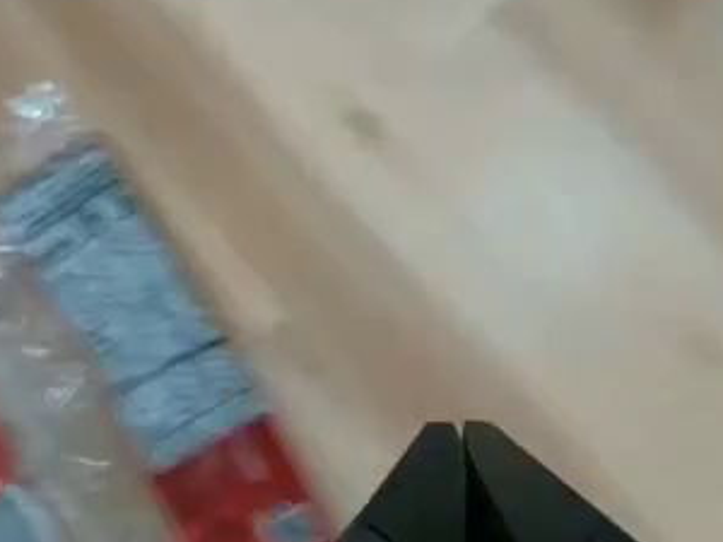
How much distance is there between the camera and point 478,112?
0.236 m

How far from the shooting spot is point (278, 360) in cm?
23.2

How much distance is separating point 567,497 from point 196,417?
17.1 centimetres

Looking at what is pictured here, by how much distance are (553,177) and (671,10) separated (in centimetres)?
6.0

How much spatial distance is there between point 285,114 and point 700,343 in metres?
0.139

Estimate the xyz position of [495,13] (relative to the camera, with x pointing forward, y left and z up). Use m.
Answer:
(0.241, -0.041, 0.078)

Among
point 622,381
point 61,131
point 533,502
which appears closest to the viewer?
point 533,502

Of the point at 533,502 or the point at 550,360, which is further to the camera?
the point at 550,360

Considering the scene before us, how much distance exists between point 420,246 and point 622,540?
6.51 inches

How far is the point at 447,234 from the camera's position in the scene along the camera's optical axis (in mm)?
230

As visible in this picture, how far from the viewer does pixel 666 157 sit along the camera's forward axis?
222mm

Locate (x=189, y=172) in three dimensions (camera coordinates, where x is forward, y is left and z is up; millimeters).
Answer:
(250, 54, 31)

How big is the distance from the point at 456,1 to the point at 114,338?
14.8cm

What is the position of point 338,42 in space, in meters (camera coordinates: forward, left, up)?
(0.249, 0.007, 0.071)

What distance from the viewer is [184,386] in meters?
0.235

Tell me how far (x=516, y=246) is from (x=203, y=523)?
122 millimetres

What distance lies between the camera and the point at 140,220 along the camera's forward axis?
0.249m

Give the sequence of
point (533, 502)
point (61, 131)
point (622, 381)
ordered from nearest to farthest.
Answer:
point (533, 502)
point (622, 381)
point (61, 131)

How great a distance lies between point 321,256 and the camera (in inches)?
9.29

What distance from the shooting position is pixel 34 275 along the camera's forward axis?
0.253 metres

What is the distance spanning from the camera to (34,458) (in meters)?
0.237
